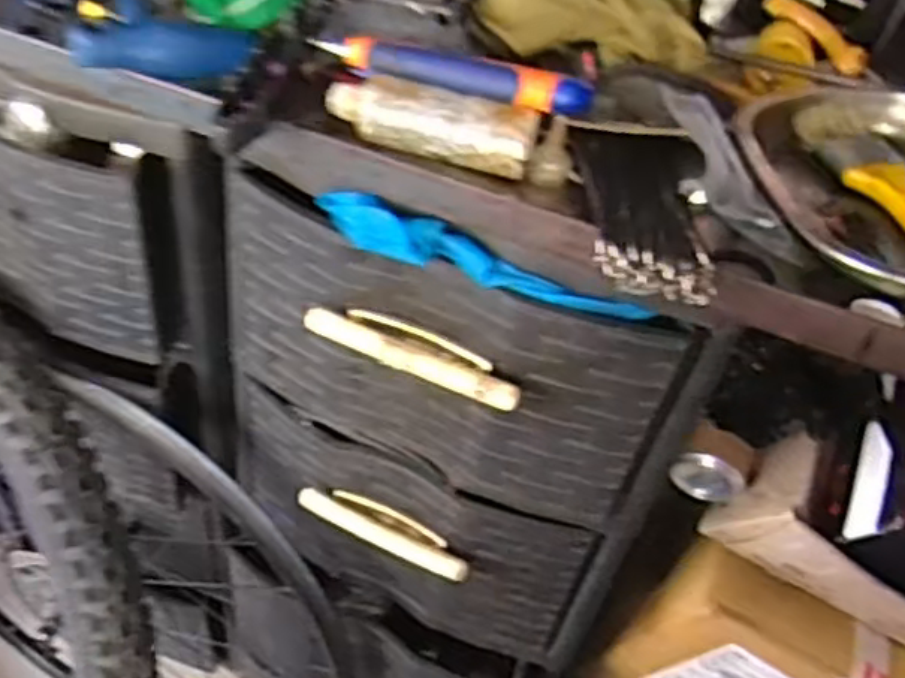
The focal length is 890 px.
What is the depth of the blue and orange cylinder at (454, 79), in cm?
50.7
